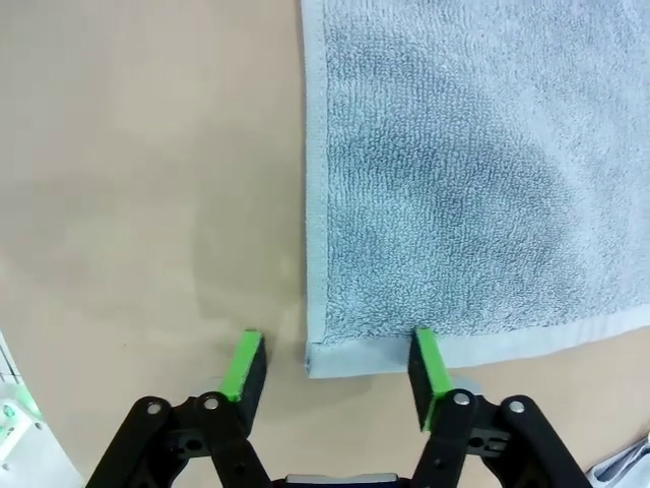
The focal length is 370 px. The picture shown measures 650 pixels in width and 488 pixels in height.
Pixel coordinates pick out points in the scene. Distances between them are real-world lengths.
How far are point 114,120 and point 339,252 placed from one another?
0.316 ft

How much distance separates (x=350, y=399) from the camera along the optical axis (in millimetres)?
163

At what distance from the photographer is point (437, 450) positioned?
0.078m

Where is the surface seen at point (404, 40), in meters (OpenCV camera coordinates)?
(0.026, -0.072, 0.109)

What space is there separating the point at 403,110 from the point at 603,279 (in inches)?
5.46

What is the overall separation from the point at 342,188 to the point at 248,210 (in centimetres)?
3.4

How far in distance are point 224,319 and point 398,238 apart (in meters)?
0.075

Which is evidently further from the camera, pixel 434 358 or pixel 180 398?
pixel 180 398

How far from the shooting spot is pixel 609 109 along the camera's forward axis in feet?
0.398

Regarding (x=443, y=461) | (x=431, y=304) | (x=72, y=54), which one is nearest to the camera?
(x=443, y=461)

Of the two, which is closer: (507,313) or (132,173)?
(132,173)

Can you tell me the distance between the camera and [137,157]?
0.380 feet

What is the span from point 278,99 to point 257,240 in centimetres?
5.0

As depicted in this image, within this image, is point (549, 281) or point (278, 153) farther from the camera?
point (549, 281)

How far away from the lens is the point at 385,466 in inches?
7.37

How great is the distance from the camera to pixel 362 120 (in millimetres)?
118

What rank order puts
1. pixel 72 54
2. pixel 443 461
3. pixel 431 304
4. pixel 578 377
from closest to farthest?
pixel 443 461
pixel 72 54
pixel 431 304
pixel 578 377

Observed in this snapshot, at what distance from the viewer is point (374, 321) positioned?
14.7cm

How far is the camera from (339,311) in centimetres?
14.5

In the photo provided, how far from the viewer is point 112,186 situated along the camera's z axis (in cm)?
11.9

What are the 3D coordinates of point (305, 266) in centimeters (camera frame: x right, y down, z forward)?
(-0.8, 0.5, 13.7)

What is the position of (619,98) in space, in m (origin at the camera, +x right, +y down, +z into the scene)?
(0.134, -0.071, 0.119)

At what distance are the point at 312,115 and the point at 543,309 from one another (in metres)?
0.137
